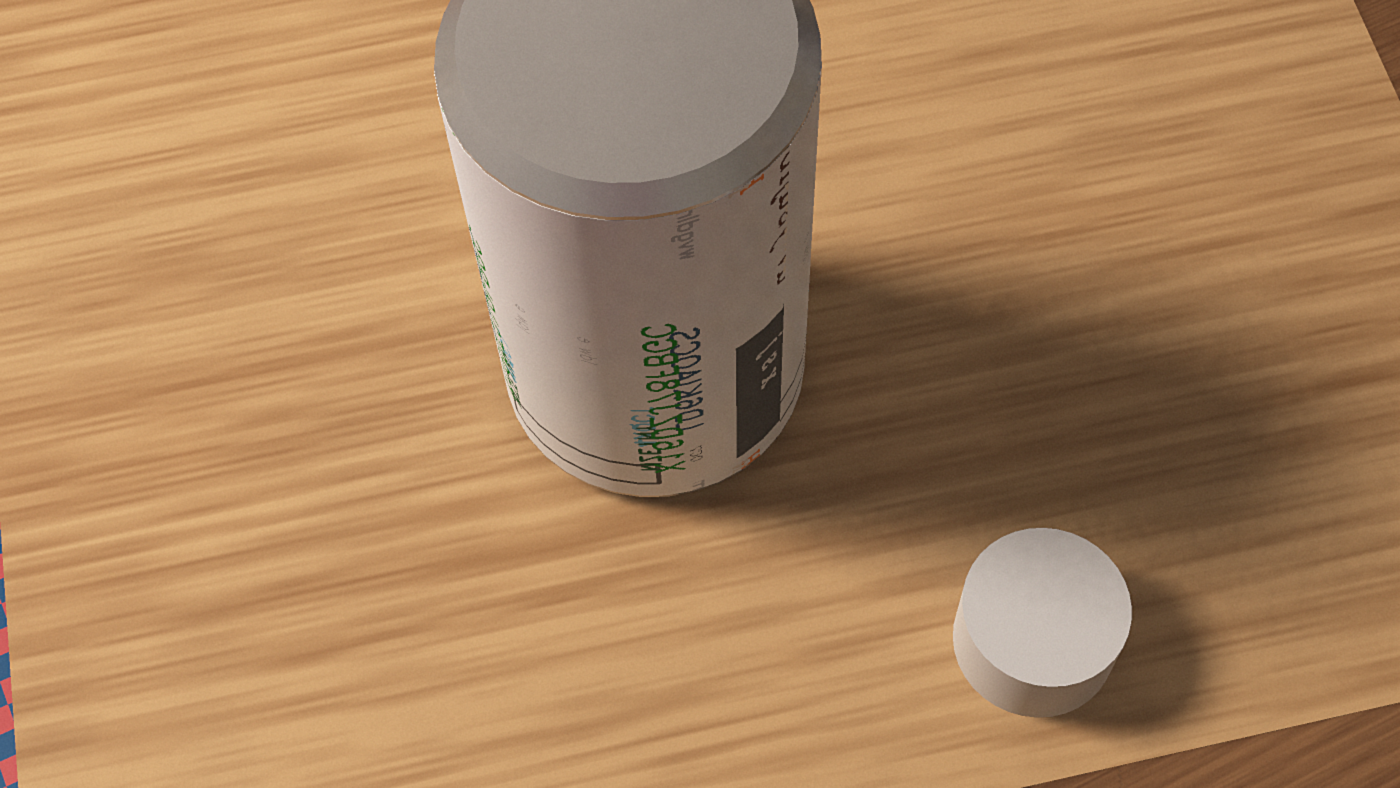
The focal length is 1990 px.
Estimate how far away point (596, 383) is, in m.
0.38
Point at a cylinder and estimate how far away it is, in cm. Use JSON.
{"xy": [1041, 622], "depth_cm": 39.5}
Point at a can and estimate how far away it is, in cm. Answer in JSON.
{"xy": [640, 222], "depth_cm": 32.6}
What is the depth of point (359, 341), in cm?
45.0
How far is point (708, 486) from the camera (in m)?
0.43
